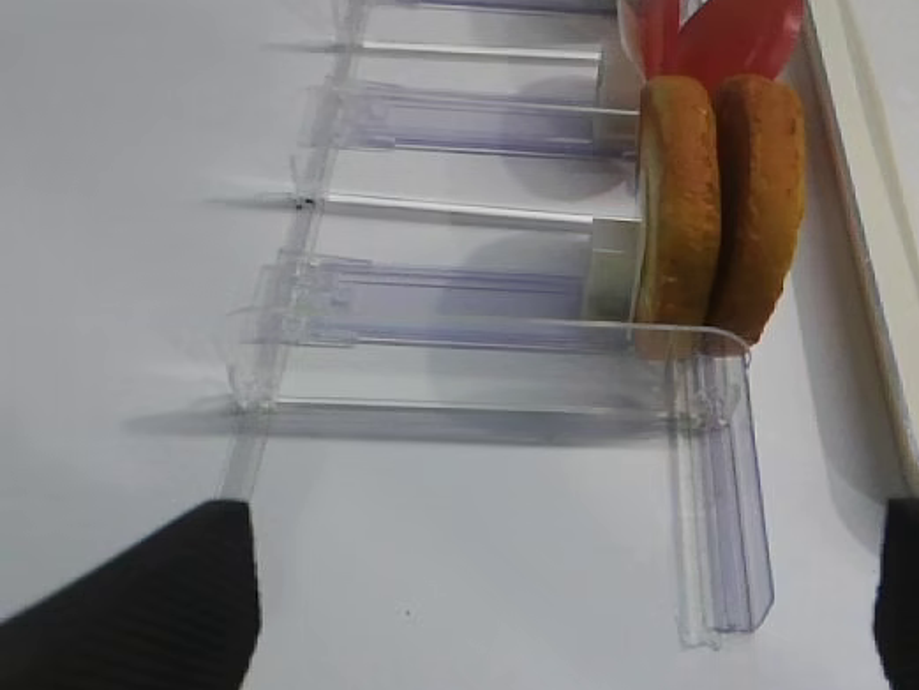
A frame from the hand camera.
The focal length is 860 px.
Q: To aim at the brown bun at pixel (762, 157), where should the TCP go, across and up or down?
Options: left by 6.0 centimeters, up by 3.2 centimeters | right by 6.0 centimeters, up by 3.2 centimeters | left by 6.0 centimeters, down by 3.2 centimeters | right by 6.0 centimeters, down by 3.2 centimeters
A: right by 6.0 centimeters, up by 3.2 centimeters
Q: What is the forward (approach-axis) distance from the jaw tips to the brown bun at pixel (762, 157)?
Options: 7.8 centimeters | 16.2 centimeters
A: 16.2 centimeters
